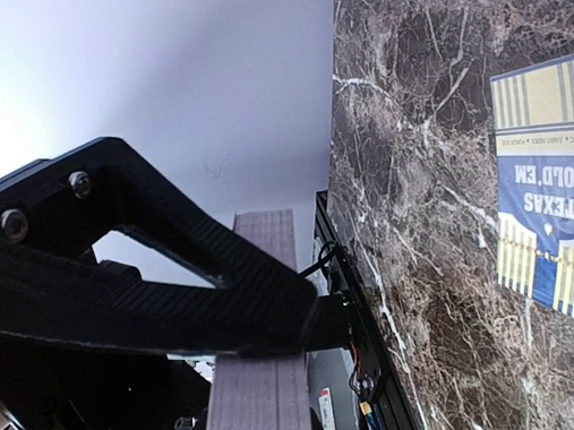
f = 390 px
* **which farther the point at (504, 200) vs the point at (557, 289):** point at (504, 200)
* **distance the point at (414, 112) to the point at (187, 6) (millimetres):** 303
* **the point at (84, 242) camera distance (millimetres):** 94
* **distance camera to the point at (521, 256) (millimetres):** 139
